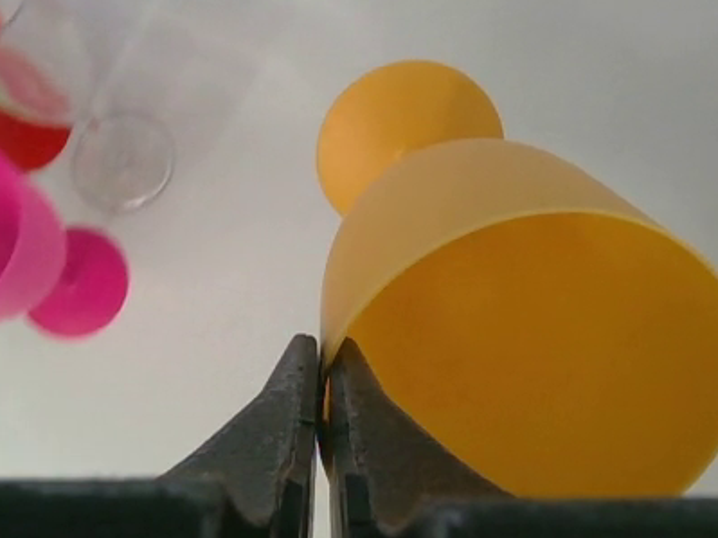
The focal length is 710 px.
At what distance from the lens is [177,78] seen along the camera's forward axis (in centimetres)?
49.3

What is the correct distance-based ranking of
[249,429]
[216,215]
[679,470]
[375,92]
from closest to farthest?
[249,429] < [679,470] < [375,92] < [216,215]

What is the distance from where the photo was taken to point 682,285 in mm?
155

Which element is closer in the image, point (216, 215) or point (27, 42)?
point (27, 42)

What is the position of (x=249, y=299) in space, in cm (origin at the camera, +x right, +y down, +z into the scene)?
(-7.3, 2.0, 46.3)

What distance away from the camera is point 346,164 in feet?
0.934

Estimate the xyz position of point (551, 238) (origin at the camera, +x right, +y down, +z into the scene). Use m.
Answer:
(0.050, -0.008, 0.184)

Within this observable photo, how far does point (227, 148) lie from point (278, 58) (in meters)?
0.076

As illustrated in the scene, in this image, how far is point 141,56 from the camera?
495mm

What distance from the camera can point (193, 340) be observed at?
0.457m

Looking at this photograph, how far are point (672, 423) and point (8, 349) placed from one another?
0.422 m

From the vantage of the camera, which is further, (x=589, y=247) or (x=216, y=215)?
(x=216, y=215)

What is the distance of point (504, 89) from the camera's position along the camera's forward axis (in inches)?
19.60

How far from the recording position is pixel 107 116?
0.486m

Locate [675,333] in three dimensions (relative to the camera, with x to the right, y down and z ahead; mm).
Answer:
(70, 14, 157)

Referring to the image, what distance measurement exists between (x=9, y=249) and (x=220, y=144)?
18.7 centimetres

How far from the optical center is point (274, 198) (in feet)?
1.566

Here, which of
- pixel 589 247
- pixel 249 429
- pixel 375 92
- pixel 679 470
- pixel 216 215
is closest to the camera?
pixel 249 429

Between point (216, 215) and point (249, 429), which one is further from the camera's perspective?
point (216, 215)

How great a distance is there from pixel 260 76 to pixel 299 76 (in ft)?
0.092

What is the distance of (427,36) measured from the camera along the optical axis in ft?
1.653

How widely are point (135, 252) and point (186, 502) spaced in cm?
45.6

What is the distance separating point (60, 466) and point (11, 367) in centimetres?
7.3
